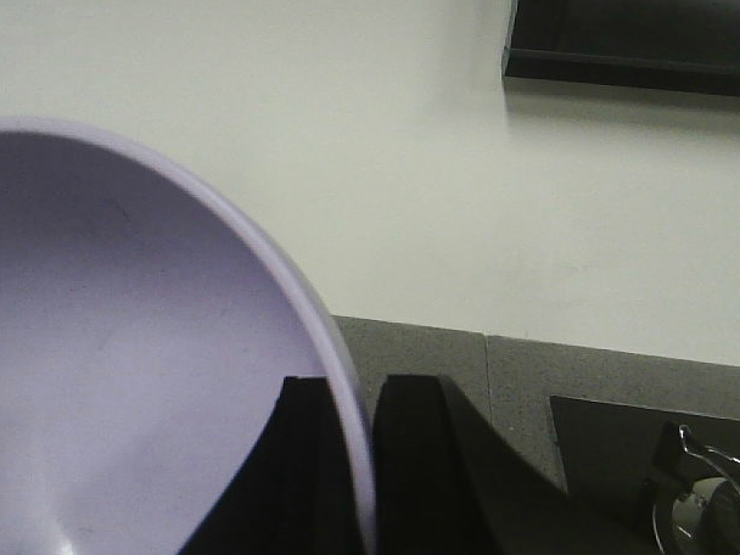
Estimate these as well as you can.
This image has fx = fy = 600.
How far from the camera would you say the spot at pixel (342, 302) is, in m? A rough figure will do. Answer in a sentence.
From where the picture was taken, the spot at pixel (342, 302) is about 0.72 metres away.
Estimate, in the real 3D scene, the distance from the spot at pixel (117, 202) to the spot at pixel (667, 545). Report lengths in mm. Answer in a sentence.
Taking depth into account, the spot at pixel (117, 202) and the spot at pixel (667, 545) are 479 millimetres apart.
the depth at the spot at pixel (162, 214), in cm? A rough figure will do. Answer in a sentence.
In camera coordinates, the spot at pixel (162, 214) has a depth of 13 centimetres.
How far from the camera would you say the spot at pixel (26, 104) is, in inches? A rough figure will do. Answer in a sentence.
The distance between the lens and the spot at pixel (26, 104) is 26 inches.
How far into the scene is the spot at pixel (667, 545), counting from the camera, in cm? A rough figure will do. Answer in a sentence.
The distance between the lens and the spot at pixel (667, 545) is 46 centimetres.
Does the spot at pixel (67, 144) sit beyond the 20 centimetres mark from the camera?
no
